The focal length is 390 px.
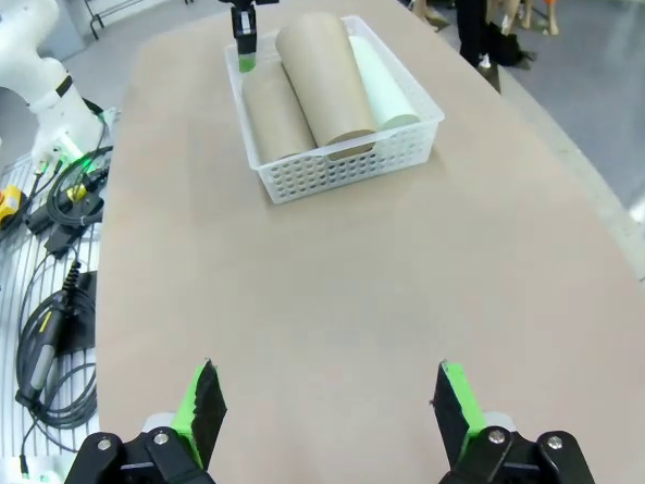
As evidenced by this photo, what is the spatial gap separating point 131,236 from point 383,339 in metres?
0.32

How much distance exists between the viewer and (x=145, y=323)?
381mm

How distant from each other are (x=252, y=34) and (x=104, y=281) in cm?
36.7

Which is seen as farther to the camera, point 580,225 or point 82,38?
point 82,38

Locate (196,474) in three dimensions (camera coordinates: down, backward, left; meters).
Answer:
(0.053, -0.076, 0.029)

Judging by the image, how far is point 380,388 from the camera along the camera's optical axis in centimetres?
32.0

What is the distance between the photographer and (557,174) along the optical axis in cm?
42.8

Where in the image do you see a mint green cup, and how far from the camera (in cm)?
(383, 87), 43.1 cm

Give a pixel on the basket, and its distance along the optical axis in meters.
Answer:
(347, 161), 0.411 meters

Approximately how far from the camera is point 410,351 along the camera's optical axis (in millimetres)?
336

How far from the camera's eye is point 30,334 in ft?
1.77

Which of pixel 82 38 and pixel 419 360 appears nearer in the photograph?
pixel 419 360

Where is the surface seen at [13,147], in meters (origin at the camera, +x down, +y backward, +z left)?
(-0.749, -2.296, 2.351)

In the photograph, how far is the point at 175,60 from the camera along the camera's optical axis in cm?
70.1

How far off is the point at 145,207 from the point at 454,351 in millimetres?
402

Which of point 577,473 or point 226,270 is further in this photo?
point 226,270

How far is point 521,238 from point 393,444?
0.25 m

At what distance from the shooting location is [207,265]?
16.25 inches

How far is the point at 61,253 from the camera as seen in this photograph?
639 mm
